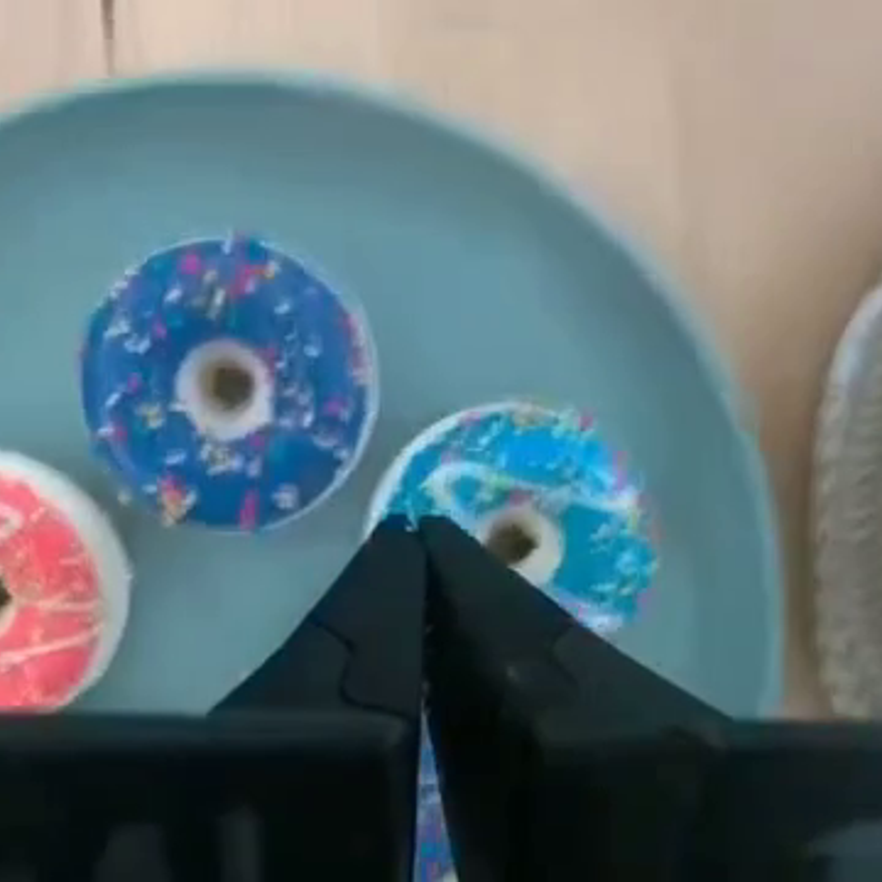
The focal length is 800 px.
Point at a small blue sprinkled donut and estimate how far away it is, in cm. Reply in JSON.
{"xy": [226, 346], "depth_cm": 12.4}
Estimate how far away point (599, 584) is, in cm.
12.8
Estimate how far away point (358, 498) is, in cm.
14.2
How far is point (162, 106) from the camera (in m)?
0.125
